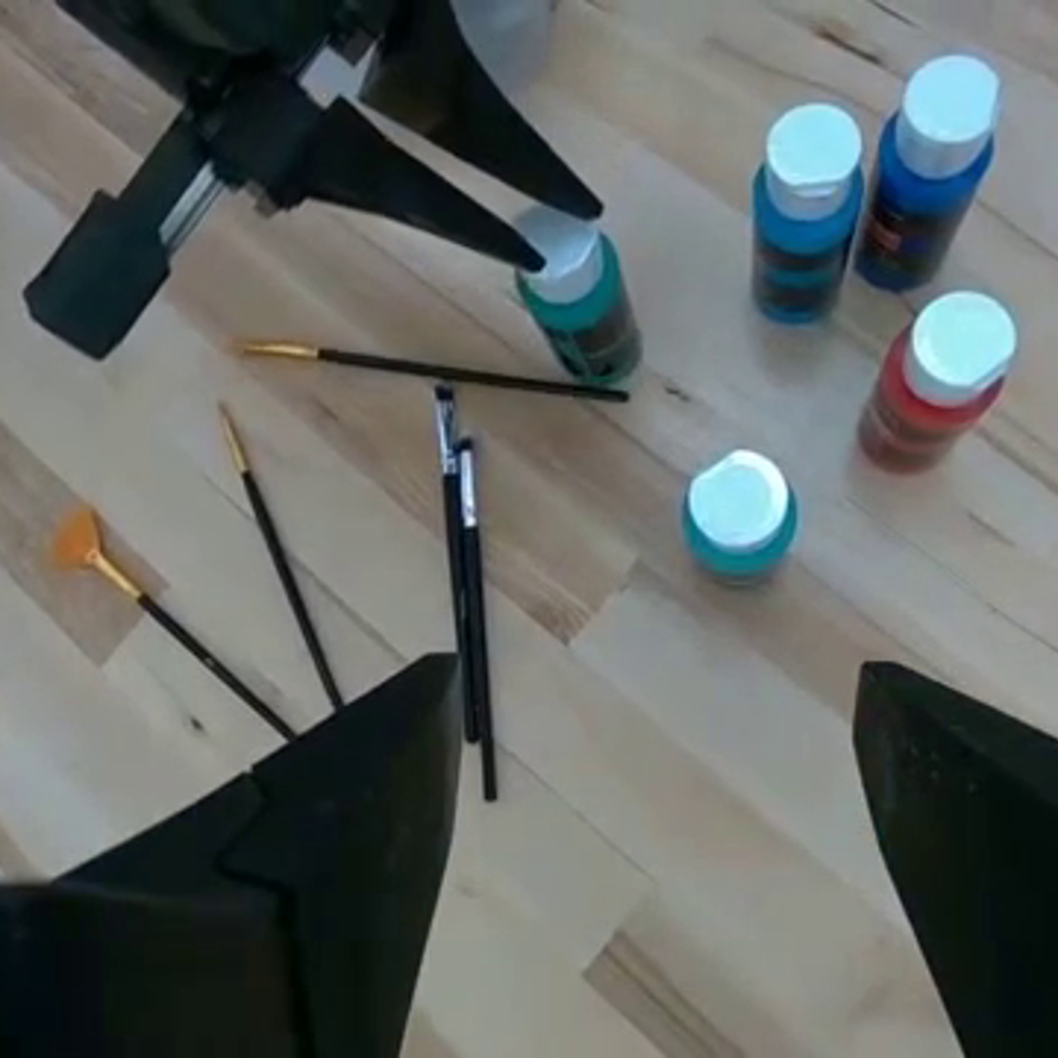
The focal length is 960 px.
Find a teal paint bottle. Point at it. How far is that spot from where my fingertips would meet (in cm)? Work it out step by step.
Where the fingertips would meet: at (668, 695), depth: about 10.9 cm
Teal paint bottle: at (580, 310), depth: about 29.6 cm
Ahead = object depth - fingertip depth = 29.6 - 10.9 = 18.7 cm
Right of the fingertips: about -0.9 cm
Down from the fingertips: about -8.8 cm
Total distance = sqrt(ahead^2 + right^2 + down^2) = sqrt(18.7^2 + (-0.9)^2 + (-8.8)^2) = 20.7 cm
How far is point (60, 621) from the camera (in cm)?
40.3
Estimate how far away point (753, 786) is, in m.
0.342
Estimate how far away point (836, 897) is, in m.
0.332
